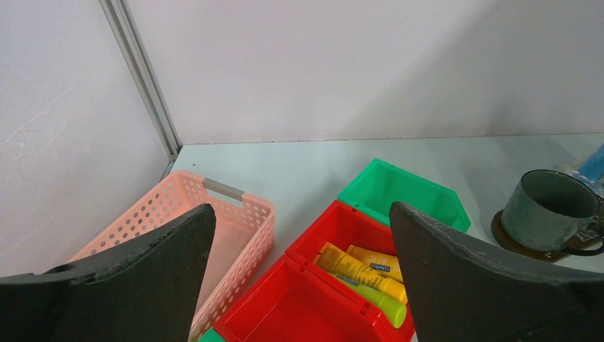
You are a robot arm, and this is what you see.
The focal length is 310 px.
Prompt: Please say distance from gripper finger tip until the dark mug at [538, 220].
(A) 85.1cm
(B) 41.5cm
Response: (B) 41.5cm

Prompt: Distance from the jaw tips to the yellow tube at [332, 259] along the approach axis?
(A) 11.3cm
(B) 21.0cm
Response: (A) 11.3cm

Prompt: Going 1cm along the direction the fingers point: short of the yellow-green tube at [393, 309] still?
(A) No
(B) Yes
Response: (B) Yes

Prompt: left or right of the jaws: the yellow-green tube at [393, 309]
(A) right
(B) left
Response: (A) right

